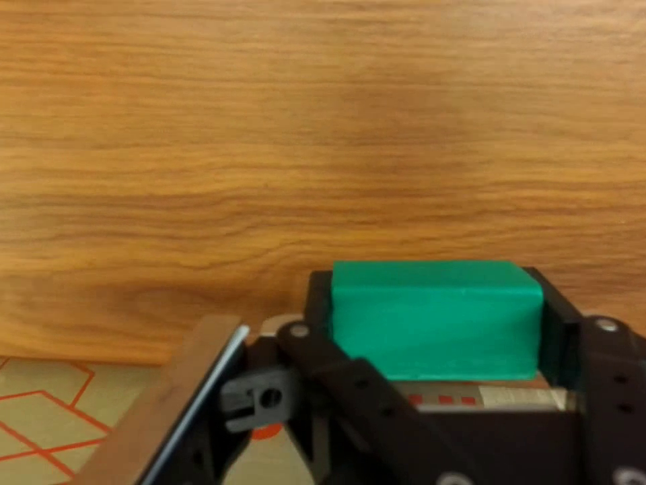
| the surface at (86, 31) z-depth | 0.20 m |
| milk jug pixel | not in the image |
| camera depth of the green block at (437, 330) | 0.15 m |
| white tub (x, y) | no white tub visible |
